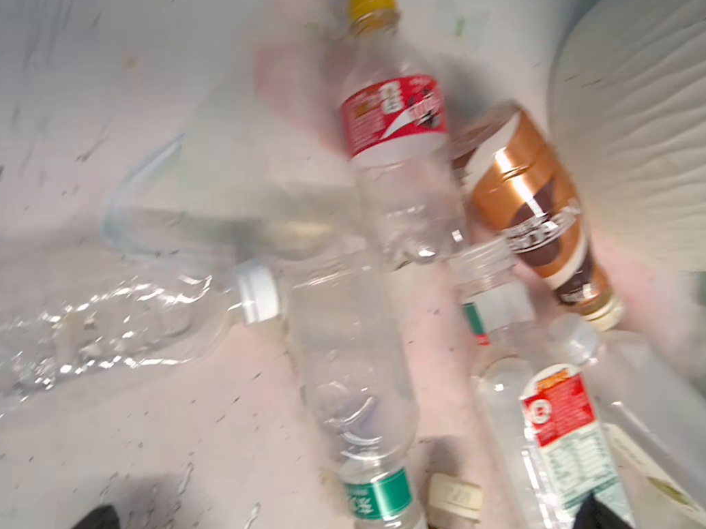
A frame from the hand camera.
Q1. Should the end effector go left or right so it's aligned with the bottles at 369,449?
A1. Right.

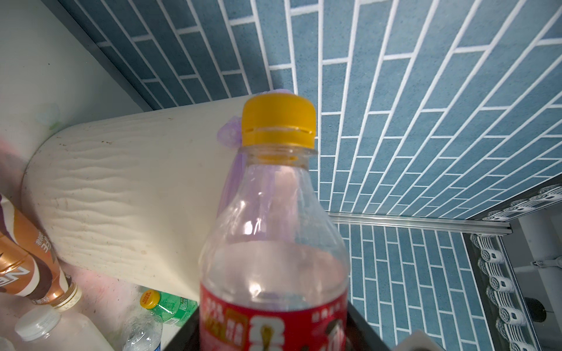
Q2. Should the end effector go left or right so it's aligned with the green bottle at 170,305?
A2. Left.

